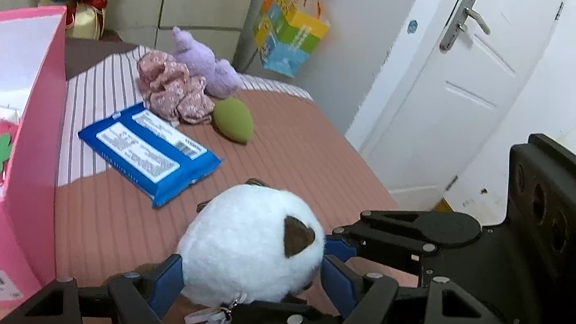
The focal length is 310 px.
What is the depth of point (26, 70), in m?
0.278
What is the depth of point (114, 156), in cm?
25.8
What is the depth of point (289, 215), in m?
0.147
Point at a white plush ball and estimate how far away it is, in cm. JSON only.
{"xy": [232, 253], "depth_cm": 14.1}
